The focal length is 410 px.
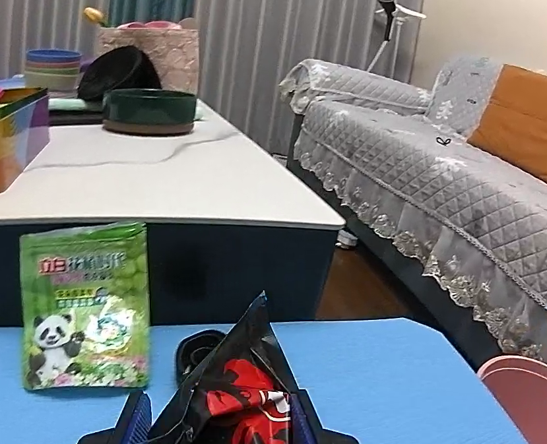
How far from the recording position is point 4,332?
271 mm

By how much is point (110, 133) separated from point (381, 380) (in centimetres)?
47.1

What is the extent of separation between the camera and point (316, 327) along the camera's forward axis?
367 millimetres

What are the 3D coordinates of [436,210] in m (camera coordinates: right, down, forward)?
(0.395, -0.039, 0.934)

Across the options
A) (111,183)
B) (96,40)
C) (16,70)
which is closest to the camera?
(111,183)

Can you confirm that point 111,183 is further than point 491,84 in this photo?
No

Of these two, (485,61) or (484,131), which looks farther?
(485,61)

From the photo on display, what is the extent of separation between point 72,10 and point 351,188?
1575 mm

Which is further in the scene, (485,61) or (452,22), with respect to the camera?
(452,22)

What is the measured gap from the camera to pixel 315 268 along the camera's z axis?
35.7cm

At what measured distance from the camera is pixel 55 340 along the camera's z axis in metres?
0.247

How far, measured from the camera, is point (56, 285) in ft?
0.864

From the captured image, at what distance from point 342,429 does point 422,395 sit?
0.303 feet

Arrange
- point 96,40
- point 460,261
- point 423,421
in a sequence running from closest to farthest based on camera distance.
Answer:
point 423,421
point 96,40
point 460,261

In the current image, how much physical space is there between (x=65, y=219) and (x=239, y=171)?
21.2 centimetres

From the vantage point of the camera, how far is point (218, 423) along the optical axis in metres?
0.100

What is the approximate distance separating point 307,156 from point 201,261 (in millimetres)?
1374

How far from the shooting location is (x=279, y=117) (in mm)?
2245

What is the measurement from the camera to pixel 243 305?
0.346m

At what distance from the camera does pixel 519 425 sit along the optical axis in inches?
17.62

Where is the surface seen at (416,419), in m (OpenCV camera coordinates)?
(0.117, 0.149, 0.279)

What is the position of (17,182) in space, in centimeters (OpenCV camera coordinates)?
(-23.0, -4.6, 32.0)

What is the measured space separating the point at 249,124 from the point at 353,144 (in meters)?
1.016
